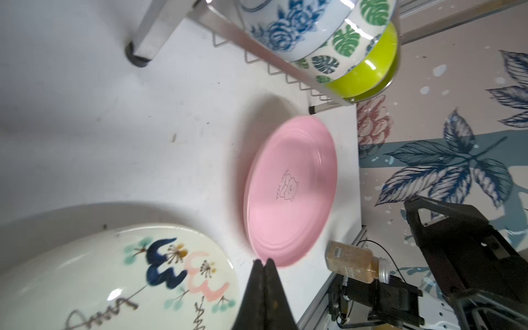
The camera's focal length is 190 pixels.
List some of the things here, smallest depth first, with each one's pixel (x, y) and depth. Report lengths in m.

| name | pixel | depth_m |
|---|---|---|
| blue floral bowl | [293, 29] | 0.132 |
| white floral plate | [151, 276] | 0.144 |
| white floral plate | [359, 33] | 0.160 |
| yellow-green bowl | [367, 74] | 0.251 |
| pink plate | [291, 186] | 0.298 |

